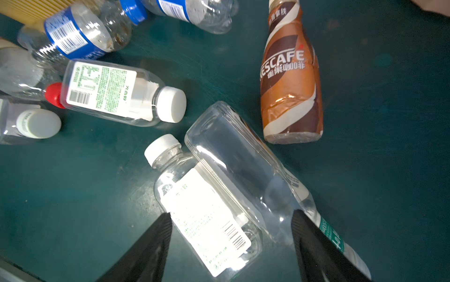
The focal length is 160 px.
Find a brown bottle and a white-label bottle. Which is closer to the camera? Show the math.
Brown bottle: pixel (289, 80), depth ≈ 14.0 cm
White-label bottle: pixel (207, 214), depth ≈ 16.6 cm
Compare the depths: 14.0 < 16.6
Closer to the camera: brown bottle
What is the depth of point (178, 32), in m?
0.23
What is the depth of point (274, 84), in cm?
14.7
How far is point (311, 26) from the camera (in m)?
0.20
